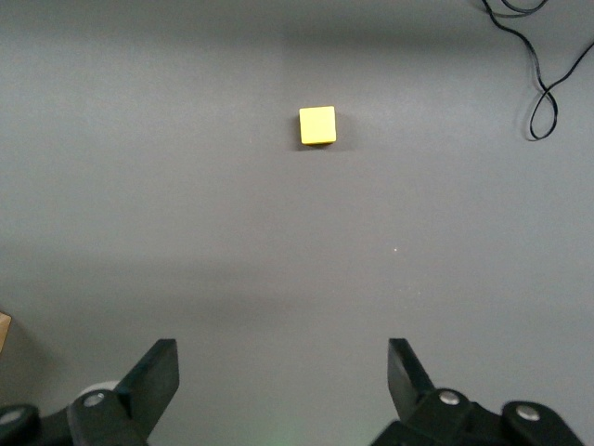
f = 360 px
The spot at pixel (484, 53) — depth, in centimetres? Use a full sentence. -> Seen from the camera, the spot at pixel (484, 53) lies at a depth of 53.8cm.
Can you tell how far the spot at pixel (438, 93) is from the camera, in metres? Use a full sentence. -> The camera is separated from the spot at pixel (438, 93) by 0.550m.
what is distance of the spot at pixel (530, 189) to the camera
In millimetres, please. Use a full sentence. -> The spot at pixel (530, 189) is at a depth of 569mm.
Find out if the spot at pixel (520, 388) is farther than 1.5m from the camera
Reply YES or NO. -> NO.
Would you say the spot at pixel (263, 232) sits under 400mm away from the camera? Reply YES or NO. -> NO.
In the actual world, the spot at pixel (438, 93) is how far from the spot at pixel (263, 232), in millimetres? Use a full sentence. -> In the real scene, the spot at pixel (438, 93) and the spot at pixel (263, 232) are separated by 353mm, point to point.
